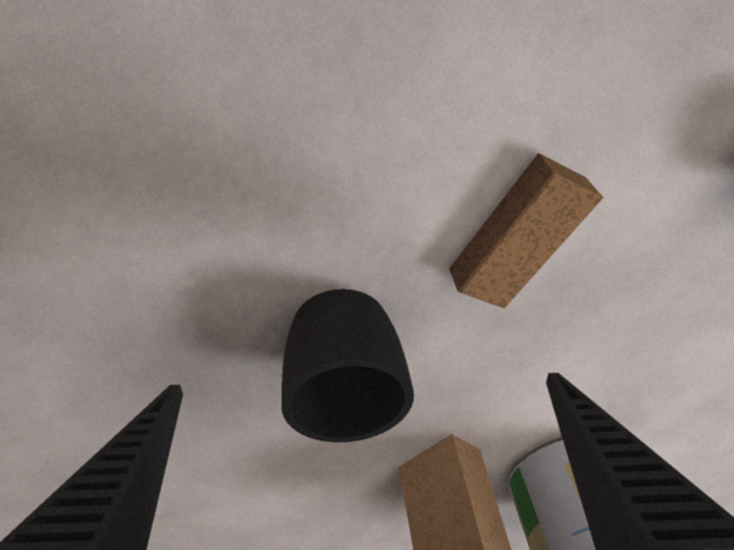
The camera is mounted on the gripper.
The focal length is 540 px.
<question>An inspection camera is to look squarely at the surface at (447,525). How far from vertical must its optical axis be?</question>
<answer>90°</answer>
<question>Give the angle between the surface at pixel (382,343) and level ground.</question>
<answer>89°</answer>
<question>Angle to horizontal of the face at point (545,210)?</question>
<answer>0°</answer>
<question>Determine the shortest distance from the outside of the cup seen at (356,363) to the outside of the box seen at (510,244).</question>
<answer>1.1 inches</answer>
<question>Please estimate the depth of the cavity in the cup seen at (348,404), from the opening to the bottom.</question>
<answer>1.5 inches</answer>
